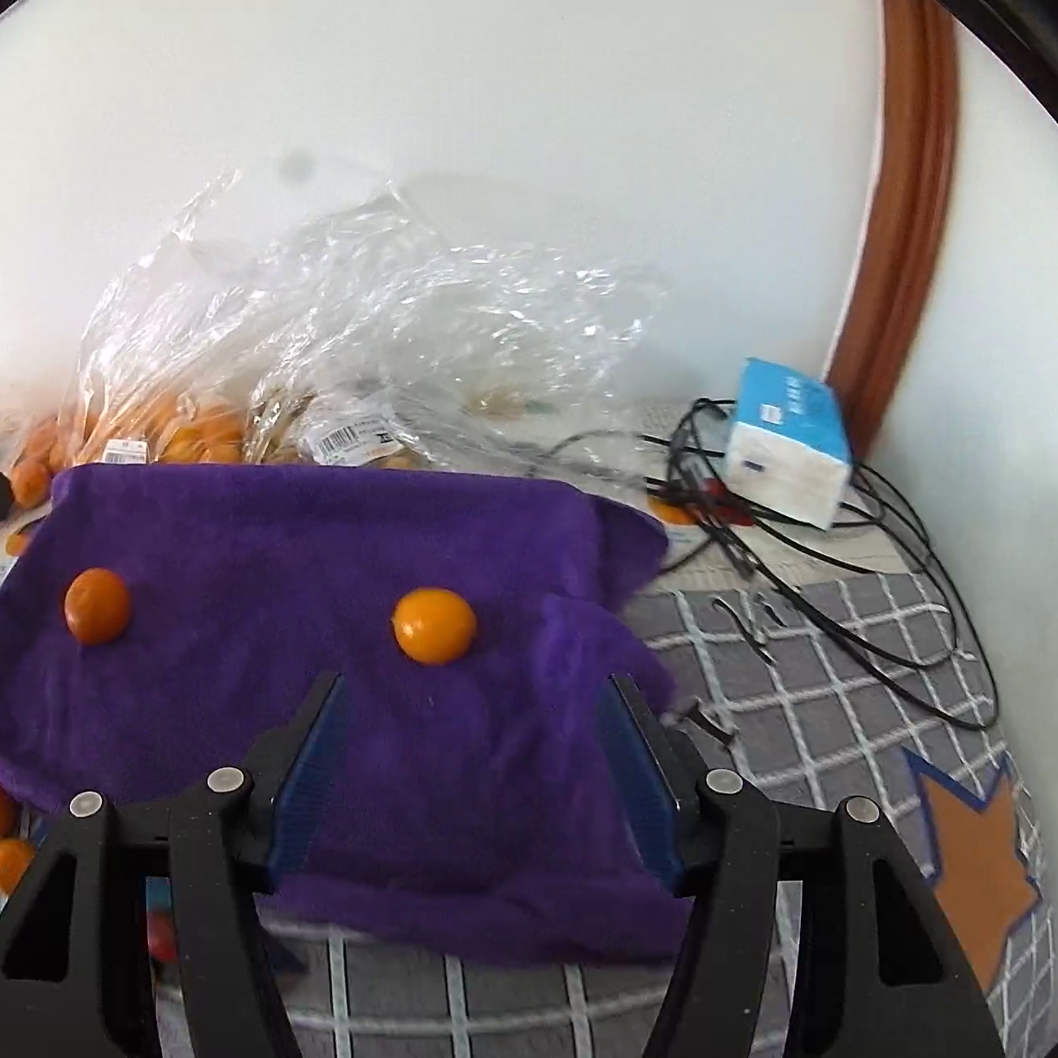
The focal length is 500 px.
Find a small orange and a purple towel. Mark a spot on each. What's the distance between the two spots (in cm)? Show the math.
Small orange: at (435, 626), depth ~ 20.5 cm
Purple towel: at (471, 832), depth ~ 17.0 cm
Gap across the image ~ 7.7 cm
Depth gap = 20.5 - 17.0 = 3.5 cm
Distance = sqrt(gap across the image**2 + depth gap**2) = sqrt(7.7**2 + 3.5**2) = 8.5 cm
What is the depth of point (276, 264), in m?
0.281
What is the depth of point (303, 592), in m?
0.245
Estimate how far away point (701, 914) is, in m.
0.045
